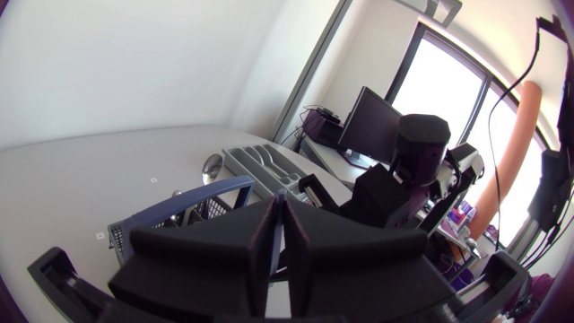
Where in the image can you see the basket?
(128,226)

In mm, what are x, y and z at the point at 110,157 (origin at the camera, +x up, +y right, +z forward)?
(-32, -478, 434)

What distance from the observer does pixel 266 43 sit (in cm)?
98.9

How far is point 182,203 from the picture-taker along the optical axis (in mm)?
193

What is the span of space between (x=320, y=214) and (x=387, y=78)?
7.975 feet

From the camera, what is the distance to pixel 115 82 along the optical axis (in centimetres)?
45.9

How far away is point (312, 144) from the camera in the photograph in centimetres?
146.2

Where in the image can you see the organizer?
(265, 166)

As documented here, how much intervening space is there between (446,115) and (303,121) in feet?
6.210

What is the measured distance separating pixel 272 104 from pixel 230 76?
1.710 ft

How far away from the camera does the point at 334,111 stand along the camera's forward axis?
2.293m

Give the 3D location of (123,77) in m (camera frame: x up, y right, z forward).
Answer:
(0.217, -0.490, 0.478)

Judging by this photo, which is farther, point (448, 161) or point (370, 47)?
point (370, 47)

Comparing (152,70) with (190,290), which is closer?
(190,290)

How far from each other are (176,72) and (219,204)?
1.800ft

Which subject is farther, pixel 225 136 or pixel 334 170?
pixel 334 170

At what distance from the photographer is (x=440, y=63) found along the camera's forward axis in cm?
180.8

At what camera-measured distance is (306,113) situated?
5.681ft

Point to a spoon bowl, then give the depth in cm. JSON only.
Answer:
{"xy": [213, 166], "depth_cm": 36.5}

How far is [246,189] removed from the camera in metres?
0.323
